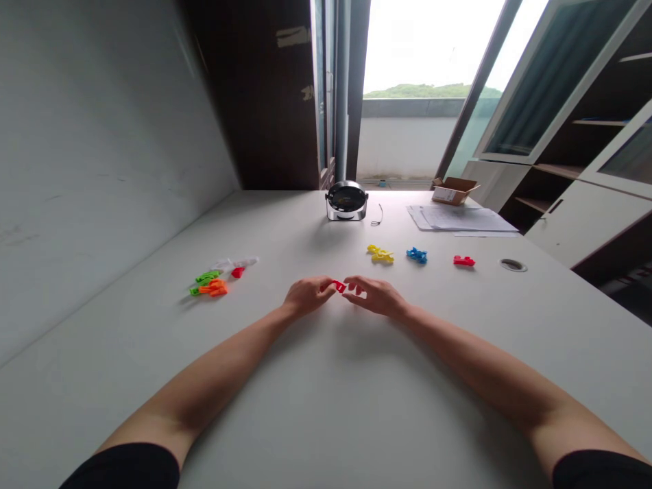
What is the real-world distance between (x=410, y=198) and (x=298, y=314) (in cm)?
88.6

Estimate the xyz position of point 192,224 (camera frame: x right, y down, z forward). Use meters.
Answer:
(-0.539, -0.105, 0.877)

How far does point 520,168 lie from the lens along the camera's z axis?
1599 millimetres

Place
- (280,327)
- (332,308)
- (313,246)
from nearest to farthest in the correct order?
1. (280,327)
2. (332,308)
3. (313,246)

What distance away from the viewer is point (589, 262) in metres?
1.277

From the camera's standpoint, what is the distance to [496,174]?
5.595ft

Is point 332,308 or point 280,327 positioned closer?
point 280,327

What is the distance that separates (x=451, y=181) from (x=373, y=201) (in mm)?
342

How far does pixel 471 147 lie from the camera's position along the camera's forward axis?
5.768ft

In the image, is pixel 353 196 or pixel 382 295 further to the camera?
pixel 353 196

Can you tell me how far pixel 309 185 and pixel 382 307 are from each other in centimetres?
93.5

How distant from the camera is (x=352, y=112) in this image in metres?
1.605

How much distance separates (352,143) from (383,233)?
157.2cm

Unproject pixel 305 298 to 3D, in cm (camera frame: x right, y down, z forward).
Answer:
(-3.9, 14.1, 42.6)

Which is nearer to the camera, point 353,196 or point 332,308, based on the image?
point 332,308

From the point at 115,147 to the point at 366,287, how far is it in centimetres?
77.5

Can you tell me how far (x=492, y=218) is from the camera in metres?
0.810

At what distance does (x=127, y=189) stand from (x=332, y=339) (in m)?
0.735

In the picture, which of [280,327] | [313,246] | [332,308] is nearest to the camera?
[280,327]

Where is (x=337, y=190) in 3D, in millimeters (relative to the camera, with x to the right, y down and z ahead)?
(43, -255, 753)

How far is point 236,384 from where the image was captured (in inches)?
12.71

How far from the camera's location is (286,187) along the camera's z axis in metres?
1.151

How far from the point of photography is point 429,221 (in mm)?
801
